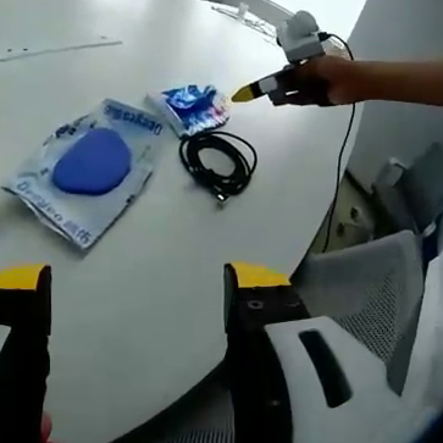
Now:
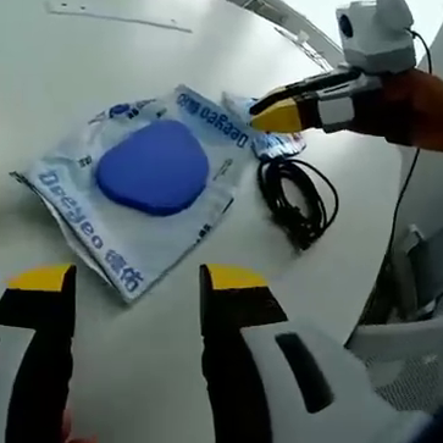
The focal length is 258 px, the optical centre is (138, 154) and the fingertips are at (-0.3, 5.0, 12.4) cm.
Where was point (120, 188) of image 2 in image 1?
[70, 183]
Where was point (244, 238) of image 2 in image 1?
[168, 199]
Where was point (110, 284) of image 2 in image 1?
[69, 240]
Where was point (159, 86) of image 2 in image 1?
[92, 102]
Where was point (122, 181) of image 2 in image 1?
[71, 178]
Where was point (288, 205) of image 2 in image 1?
[204, 169]
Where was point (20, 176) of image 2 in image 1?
[6, 188]
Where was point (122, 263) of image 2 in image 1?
[77, 227]
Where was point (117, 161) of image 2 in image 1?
[66, 166]
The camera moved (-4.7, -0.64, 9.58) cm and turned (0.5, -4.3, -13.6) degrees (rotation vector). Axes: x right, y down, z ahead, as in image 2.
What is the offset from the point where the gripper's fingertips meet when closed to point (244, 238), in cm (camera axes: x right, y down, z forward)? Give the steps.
In image 1: (168, 199)
Lens distortion: too large to triangulate
Estimated depth ≈ 19.6 cm
Right of the camera ≈ 9.0 cm
Down from the camera ≈ 7.1 cm
Offset = (right, down, depth) - fingertips = (9.0, 7.1, 19.6) - (-0.3, 5.0, 12.4) = (9.3, 2.1, 7.2) cm
Would the fingertips close on that exact spot? no
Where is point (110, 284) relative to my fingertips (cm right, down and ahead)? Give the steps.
In image 1: (69, 240)
Lens distortion: too large to triangulate
Estimated depth ≈ 13.0 cm
Right of the camera ≈ -1.5 cm
Down from the camera ≈ 7.3 cm
Offset = (right, down, depth) - fingertips = (-1.5, 7.3, 13.0) - (-0.3, 5.0, 12.4) = (-1.2, 2.3, 0.6) cm
Would the fingertips close on that exact spot? no
